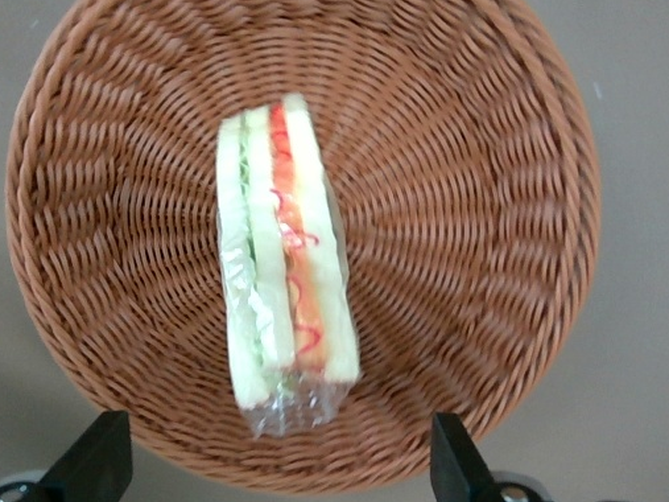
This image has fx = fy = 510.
1. In three-dimensional space, how far apart are the point at 569,468 and the point at 347,69?
Options: 29.1 cm | 17.8 cm
29.1 cm
2. In three-dimensional space, how far apart are the point at 536,441 and the point at 87,312?
Options: 28.8 cm | 19.9 cm
28.8 cm
3. In three-dimensional space, how far apart are the point at 181,130 and the point at 500,126?
Options: 25.9 cm | 55.3 cm | 17.7 cm | 37.8 cm
17.7 cm
4. How far back from the lens is the point at 536,441?
Options: 21.8 cm | 33.5 cm
33.5 cm
5. Is the point at 569,468 at a shallower depth than the point at 181,130?
Options: Yes | No
No
6. In terms of depth, which comes first from the camera: the point at 347,69 or the point at 49,433?
Options: the point at 49,433 | the point at 347,69
the point at 347,69
7. Judge whether the point at 500,126 lies more than 60 cm away from the camera.
Options: Yes | No
No
